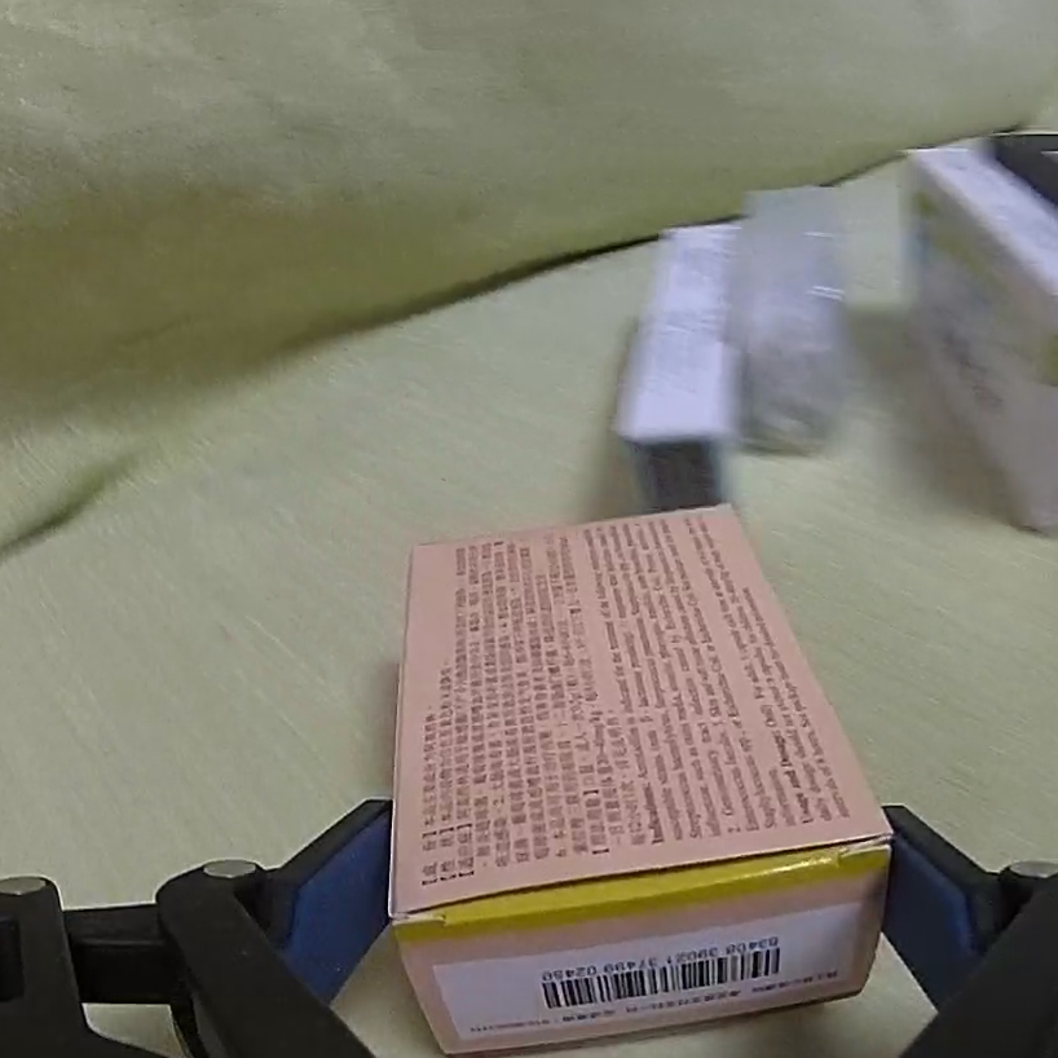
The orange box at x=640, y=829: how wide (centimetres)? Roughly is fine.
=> 7 cm
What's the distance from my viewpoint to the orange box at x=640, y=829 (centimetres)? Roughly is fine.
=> 13 cm
